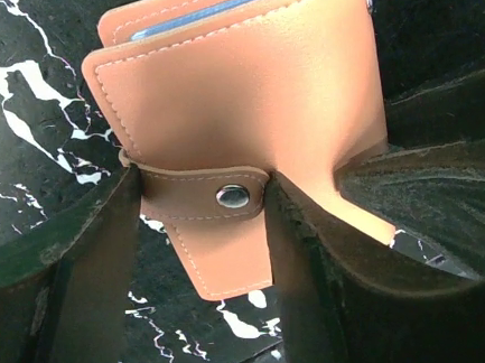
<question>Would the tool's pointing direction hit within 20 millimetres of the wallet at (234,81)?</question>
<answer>No.</answer>
